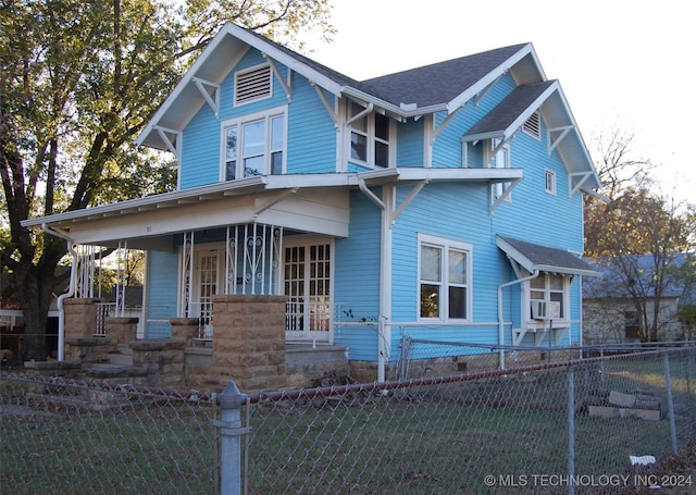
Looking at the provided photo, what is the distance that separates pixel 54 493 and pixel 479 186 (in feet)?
39.1

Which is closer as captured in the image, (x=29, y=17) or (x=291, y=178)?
(x=291, y=178)

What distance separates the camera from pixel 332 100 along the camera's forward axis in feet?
43.6

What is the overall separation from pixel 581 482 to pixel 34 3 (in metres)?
18.1

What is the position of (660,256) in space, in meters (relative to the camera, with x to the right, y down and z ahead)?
(12.94, 0.36, 27.34)

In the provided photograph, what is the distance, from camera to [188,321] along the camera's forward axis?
37.8ft

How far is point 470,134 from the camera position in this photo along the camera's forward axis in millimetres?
15133

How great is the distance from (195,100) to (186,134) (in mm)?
904

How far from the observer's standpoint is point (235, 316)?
9812 millimetres

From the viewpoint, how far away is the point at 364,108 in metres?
13.6

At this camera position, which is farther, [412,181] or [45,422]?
[412,181]

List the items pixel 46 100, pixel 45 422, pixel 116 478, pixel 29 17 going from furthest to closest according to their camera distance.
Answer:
1. pixel 46 100
2. pixel 29 17
3. pixel 45 422
4. pixel 116 478

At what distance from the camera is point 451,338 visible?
46.1ft

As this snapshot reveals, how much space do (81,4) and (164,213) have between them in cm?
1034

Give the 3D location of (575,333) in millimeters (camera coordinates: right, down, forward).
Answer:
(6747, 2544, 19562)

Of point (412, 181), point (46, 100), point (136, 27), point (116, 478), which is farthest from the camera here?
point (136, 27)

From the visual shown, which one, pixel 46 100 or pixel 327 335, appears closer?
pixel 327 335

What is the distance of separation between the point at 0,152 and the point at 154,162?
6.70m

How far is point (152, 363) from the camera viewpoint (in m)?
10.9

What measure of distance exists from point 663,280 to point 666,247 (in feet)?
5.11

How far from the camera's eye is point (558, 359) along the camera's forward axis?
17.9m

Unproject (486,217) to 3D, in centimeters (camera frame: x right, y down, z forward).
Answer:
(328, -72, 1564)

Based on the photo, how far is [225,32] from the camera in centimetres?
1440
